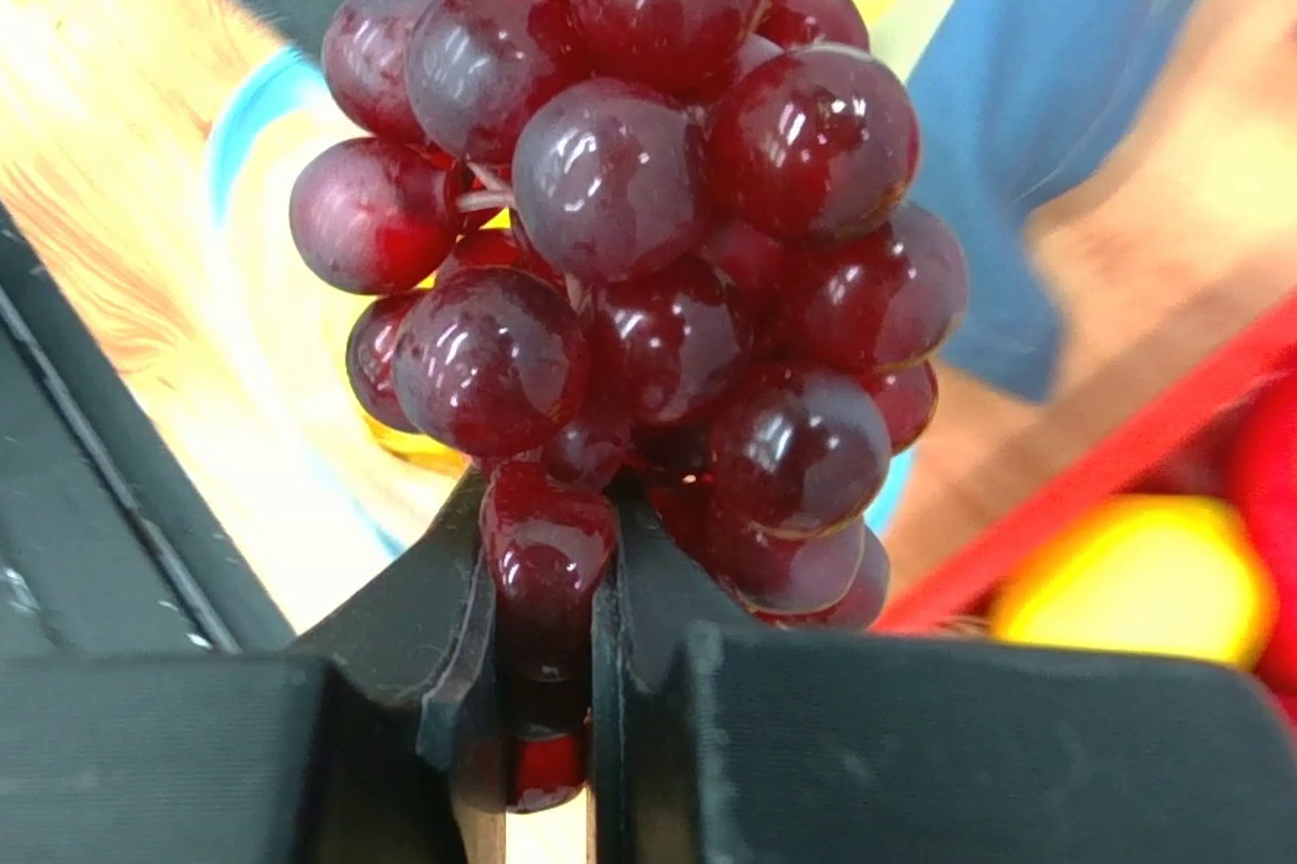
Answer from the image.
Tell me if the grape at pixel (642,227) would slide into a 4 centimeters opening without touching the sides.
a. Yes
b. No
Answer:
a. Yes
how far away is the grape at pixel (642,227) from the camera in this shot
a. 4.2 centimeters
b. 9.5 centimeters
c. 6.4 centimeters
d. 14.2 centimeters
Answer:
b. 9.5 centimeters
